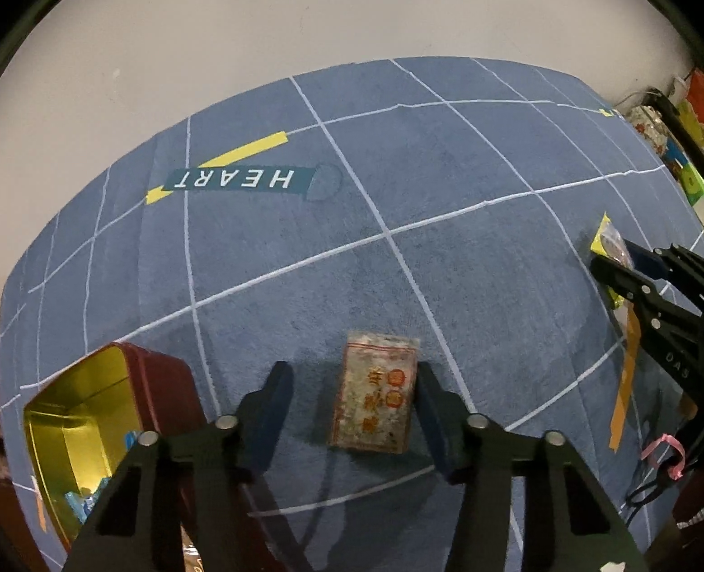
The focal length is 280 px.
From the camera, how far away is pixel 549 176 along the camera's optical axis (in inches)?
7.02

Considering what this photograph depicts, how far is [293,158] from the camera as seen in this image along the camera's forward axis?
19.3 centimetres

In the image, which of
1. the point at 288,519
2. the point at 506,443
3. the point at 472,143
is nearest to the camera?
the point at 506,443

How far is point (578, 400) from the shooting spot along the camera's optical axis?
0.114m

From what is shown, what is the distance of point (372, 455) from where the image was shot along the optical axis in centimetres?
11.6

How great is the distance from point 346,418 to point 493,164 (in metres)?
0.203

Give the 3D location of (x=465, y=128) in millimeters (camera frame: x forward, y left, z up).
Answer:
(200, -98, 138)

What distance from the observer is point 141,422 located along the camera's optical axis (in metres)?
0.079

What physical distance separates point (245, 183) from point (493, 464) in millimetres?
215

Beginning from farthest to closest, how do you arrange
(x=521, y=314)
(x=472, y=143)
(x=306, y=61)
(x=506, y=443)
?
1. (x=306, y=61)
2. (x=472, y=143)
3. (x=521, y=314)
4. (x=506, y=443)

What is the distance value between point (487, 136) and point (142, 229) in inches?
12.03

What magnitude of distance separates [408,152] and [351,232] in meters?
0.084

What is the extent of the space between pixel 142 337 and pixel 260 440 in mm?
136

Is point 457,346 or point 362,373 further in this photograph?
point 457,346

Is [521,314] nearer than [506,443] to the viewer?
No

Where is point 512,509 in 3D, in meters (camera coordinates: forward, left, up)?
(0.095, -0.088, -0.121)

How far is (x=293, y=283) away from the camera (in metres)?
0.154

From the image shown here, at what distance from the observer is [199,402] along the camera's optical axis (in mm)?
129

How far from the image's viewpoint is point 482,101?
0.727ft

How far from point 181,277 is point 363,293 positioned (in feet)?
0.397

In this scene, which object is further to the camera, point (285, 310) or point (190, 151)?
point (190, 151)

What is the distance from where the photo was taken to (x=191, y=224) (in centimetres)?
17.8

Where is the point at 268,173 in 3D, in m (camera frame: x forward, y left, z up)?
(0.189, 0.062, 0.084)
